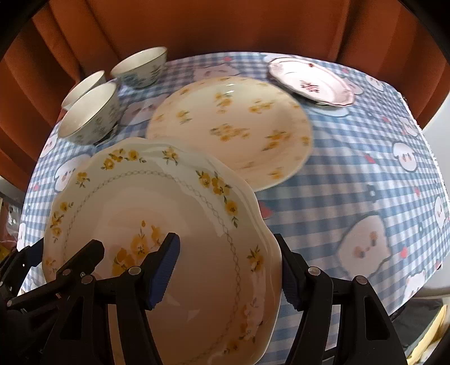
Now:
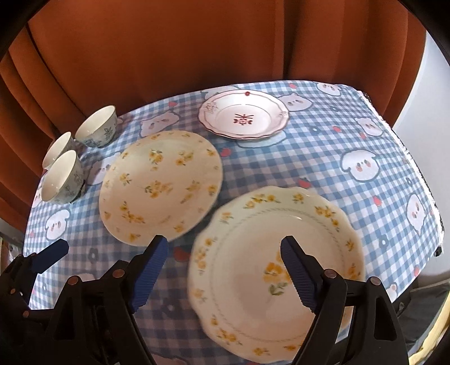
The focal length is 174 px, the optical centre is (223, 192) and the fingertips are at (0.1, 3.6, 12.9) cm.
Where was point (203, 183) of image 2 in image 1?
[293, 132]
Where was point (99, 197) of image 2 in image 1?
[147, 133]
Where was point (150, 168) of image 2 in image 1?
[216, 110]
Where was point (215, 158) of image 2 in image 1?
[300, 112]
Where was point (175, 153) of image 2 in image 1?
[249, 100]
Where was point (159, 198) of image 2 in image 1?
[232, 142]
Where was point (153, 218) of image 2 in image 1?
[229, 162]
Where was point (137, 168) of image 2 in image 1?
[199, 108]
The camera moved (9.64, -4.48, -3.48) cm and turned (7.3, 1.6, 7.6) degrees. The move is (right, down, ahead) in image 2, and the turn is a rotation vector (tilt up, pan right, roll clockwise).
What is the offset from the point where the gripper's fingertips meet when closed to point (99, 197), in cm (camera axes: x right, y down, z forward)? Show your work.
Same point in image 1: (147, 133)
Lens distortion: too large to triangulate
Depth by eye ≈ 23.3 cm
Right of the camera ≈ -20.4 cm
Down from the camera ≈ 0.8 cm
Offset = (right, down, depth) − fingertips = (-20.4, 0.8, 23.3) − (0.1, 3.6, 12.9) = (-20.5, -2.8, 10.4) cm
Would the fingertips close on that exact spot? no
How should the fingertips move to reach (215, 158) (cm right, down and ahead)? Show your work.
Same point in image 1: (300, 112)
Lens distortion: too large to triangulate
Depth by eye ≈ 24.8 cm
Right of the camera = (x − centre x) × depth ÷ focal length = (215 − 223) × 24.8 ÷ 174 = -1.1 cm
Down from the camera = (y − centre y) × depth ÷ focal length = (158 − 192) × 24.8 ÷ 174 = -4.8 cm
Offset = (right, down, depth) − fingertips = (-1.1, -4.8, 24.8) − (0.1, 3.6, 12.9) = (-1.2, -8.4, 11.9) cm
Would the fingertips close on that exact spot? no
